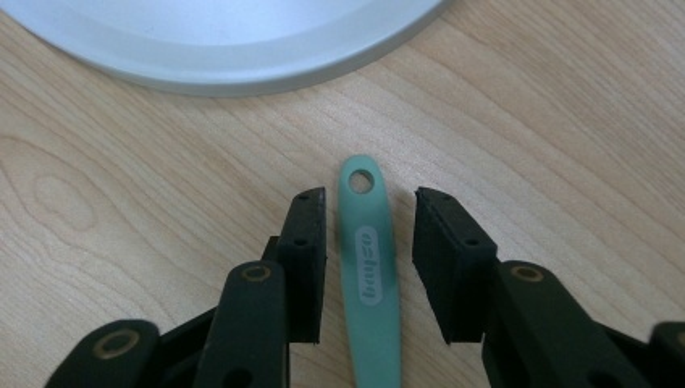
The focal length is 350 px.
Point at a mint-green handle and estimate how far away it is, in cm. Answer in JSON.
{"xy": [367, 244], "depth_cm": 11.2}
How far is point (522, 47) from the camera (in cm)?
11.9
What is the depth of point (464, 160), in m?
0.119
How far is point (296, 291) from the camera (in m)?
0.073
